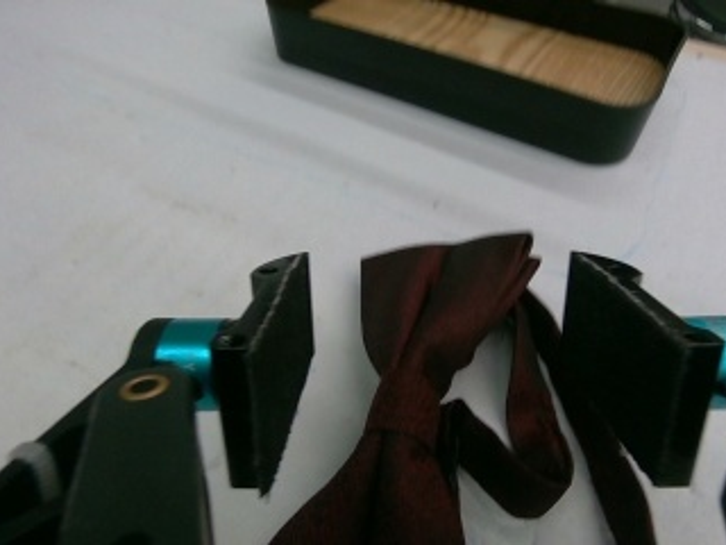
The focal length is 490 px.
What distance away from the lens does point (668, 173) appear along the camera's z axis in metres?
0.208

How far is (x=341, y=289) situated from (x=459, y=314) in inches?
2.23

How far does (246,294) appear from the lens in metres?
0.173

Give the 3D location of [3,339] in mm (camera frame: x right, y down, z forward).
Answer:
(-115, 22, 164)

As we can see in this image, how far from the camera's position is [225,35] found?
0.298 metres

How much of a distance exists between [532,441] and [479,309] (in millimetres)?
39

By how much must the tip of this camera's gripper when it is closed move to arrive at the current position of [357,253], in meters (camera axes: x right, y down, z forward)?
(-0.016, -0.014, 0.071)

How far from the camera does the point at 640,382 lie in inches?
2.97

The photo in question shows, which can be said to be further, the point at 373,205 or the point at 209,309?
the point at 373,205

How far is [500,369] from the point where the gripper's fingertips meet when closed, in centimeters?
5.0

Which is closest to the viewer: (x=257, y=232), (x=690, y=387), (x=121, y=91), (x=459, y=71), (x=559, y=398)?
(x=690, y=387)

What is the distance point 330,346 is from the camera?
0.157m

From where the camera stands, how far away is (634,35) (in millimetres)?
249

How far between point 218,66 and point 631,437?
0.271 metres

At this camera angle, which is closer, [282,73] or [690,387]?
[690,387]

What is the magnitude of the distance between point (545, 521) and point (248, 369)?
0.096 meters

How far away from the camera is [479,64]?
207mm

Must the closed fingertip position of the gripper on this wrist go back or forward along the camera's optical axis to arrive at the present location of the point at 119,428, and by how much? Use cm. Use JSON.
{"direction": "back", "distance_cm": 5.6}

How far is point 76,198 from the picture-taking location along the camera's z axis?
8.13 inches

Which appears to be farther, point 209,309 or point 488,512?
point 209,309

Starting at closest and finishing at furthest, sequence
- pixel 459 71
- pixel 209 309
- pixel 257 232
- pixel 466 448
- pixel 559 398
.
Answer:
pixel 466 448 < pixel 559 398 < pixel 209 309 < pixel 257 232 < pixel 459 71

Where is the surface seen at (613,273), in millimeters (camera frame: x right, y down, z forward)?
(45, 0, 86)

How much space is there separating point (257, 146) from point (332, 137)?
34 mm

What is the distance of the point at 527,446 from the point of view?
13.0cm

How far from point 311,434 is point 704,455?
0.109 m

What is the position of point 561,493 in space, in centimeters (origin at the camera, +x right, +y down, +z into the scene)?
(4.9, 5.5, 11.9)

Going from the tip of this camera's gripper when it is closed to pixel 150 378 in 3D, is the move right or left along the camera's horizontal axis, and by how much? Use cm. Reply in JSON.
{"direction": "left", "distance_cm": 4.2}
